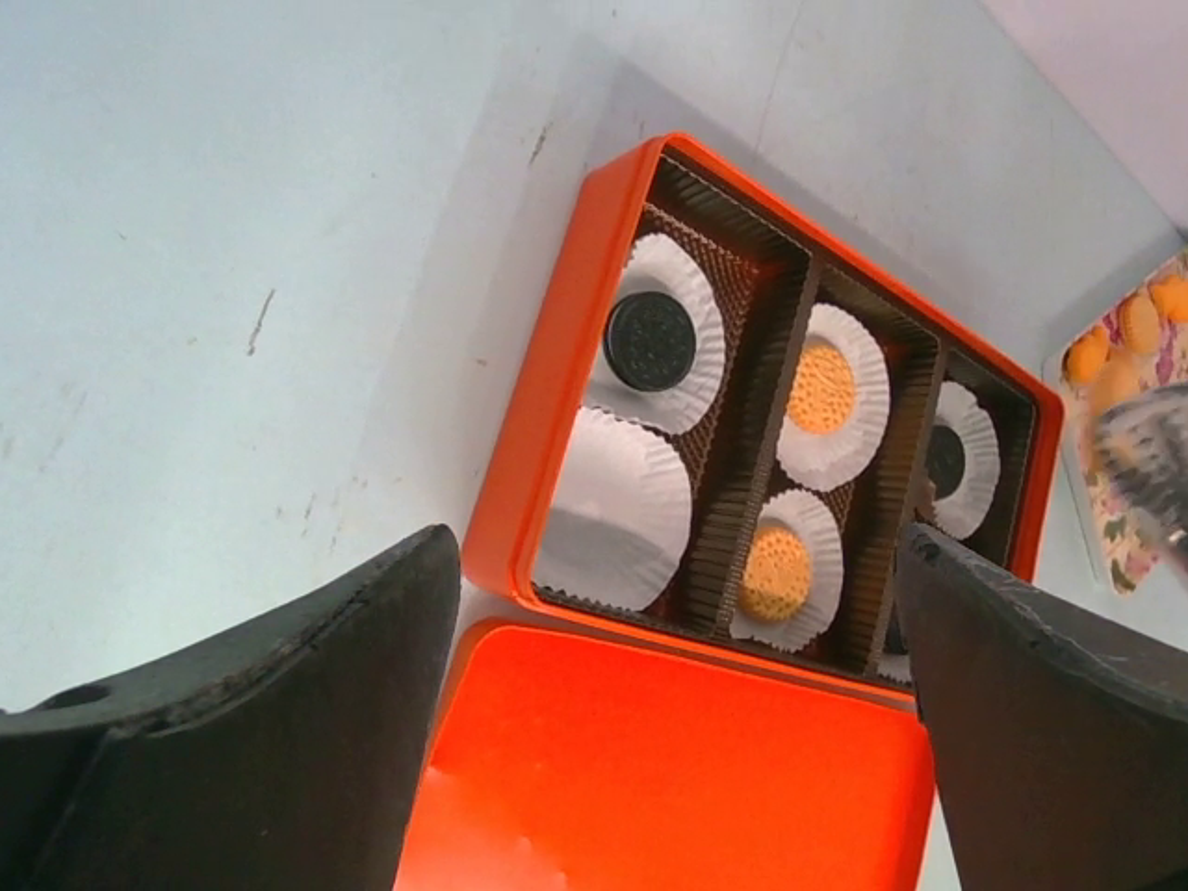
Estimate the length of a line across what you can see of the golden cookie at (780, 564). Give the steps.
Actual size ≈ 4.6 cm
Opposite edges: (769, 621), (787, 532)
Size in the image = sqrt((787 - 769)^2 + (621 - 532)^2) = 91 px
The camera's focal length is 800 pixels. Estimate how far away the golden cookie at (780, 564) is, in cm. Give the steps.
Distance from the camera = focal length * actual size / size in the image = 800 * 4.6 / 91 = 40.4 cm
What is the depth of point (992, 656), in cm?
10.2
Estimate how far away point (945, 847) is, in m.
0.518
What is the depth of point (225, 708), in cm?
7.3
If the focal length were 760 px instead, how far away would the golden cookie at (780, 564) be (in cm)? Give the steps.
Distance from the camera = focal length * actual size / size in the image = 760 * 4.6 / 91 = 38.4 cm
